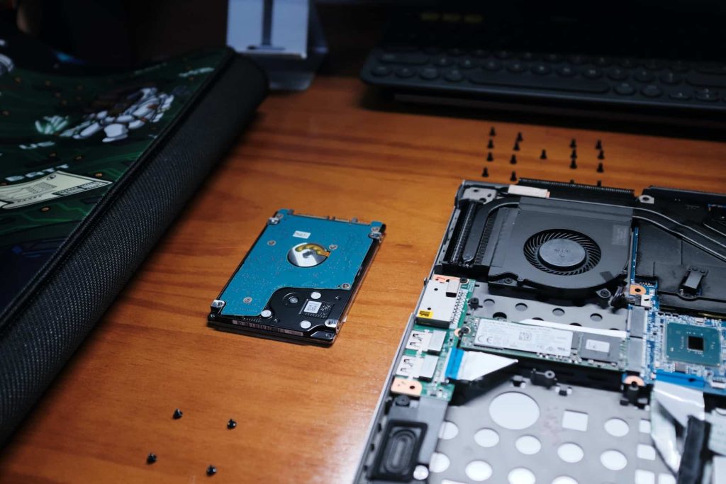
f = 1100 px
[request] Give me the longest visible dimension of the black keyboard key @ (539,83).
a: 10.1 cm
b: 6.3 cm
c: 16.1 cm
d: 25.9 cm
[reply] a: 10.1 cm
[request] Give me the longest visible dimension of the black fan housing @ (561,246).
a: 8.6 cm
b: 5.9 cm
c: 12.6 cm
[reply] a: 8.6 cm
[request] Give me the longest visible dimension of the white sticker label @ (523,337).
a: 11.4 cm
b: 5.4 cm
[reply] b: 5.4 cm
